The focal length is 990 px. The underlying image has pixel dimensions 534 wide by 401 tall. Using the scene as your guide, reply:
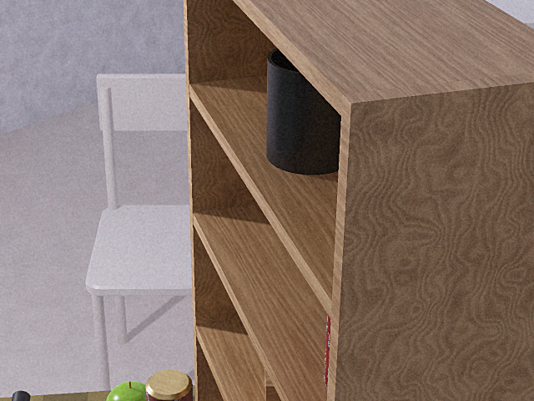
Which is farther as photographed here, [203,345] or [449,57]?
[203,345]

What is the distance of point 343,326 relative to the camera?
668mm

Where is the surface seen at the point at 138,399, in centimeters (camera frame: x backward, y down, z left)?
(-121.7, 24.4, 15.8)

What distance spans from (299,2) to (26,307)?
2545mm

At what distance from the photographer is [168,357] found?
2917mm

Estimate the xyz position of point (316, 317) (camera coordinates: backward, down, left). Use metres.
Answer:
(-0.920, 0.109, -0.046)

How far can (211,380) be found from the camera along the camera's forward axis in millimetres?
1210

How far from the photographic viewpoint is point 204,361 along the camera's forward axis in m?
1.193

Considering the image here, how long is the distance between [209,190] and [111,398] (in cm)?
31.8

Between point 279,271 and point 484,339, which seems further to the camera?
point 279,271

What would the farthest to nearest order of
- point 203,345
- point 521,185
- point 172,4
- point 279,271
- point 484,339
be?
point 172,4, point 203,345, point 279,271, point 484,339, point 521,185

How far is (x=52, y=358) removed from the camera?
2907 millimetres

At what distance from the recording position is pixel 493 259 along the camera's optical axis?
0.681 m

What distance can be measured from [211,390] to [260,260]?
27.9 cm

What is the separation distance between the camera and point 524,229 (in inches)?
26.64

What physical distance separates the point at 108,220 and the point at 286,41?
6.763 feet

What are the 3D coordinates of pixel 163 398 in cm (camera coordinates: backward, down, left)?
(-110.3, 21.9, 11.6)

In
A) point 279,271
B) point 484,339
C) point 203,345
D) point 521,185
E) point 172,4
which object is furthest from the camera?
point 172,4

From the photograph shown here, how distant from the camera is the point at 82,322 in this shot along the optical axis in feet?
10.072

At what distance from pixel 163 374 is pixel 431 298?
1.728 feet

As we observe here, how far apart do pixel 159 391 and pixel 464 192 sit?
56.8 centimetres

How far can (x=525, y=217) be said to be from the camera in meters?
0.672

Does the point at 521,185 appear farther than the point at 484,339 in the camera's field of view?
No
